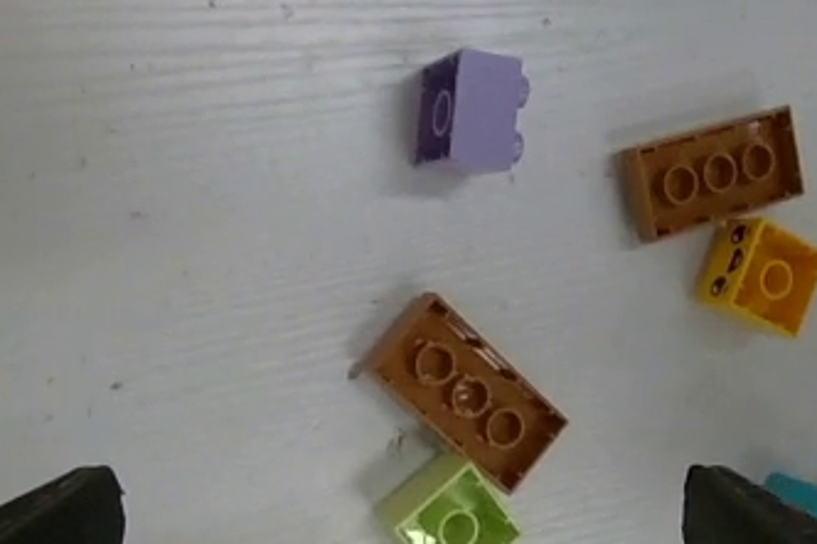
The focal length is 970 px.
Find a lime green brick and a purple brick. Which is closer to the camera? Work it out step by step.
Lime green brick: pixel (451, 518), depth: about 30.1 cm
Purple brick: pixel (471, 92), depth: about 27.0 cm
Depths: 27.0 < 30.1
Answer: purple brick
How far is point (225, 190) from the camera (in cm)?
27.9
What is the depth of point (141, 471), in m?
0.28
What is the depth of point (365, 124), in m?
0.29
